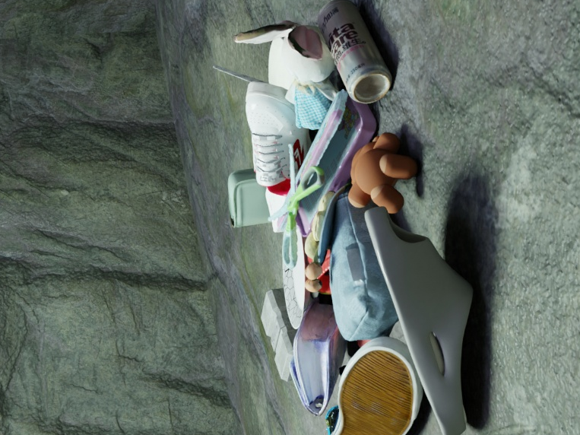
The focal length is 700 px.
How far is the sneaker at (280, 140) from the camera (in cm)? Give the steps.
Opposite edges: (257, 80), (272, 186)
Real size across the line of sight ~ 16.3 cm
Size in pixels = sqrt((272 - 257)**2 + (186 - 80)**2) = 107 px
Depth = focal length * real size / size in pixels = 700 * 16.3 / 107 = 106.6 cm
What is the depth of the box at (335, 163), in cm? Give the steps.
Opposite edges: (371, 110), (300, 232)
Real size across the line of sight ~ 19.0 cm
Size in pixels = sqrt((371 - 300)**2 + (232 - 110)**2) = 141 px
Depth = focal length * real size / size in pixels = 700 * 19.0 / 141 = 94.3 cm
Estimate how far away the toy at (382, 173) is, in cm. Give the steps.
Opposite edges: (388, 132), (388, 213)
Real size across the line of sight ~ 9.5 cm
Size in pixels = 213 - 132 = 81 px
Depth = focal length * real size / size in pixels = 700 * 9.5 / 81 = 82.1 cm
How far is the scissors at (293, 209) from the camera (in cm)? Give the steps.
Opposite edges: (318, 166), (284, 267)
Real size across the line of sight ~ 13.9 cm
Size in pixels = sqrt((318 - 284)**2 + (267 - 166)**2) = 107 px
Depth = focal length * real size / size in pixels = 700 * 13.9 / 107 = 90.9 cm
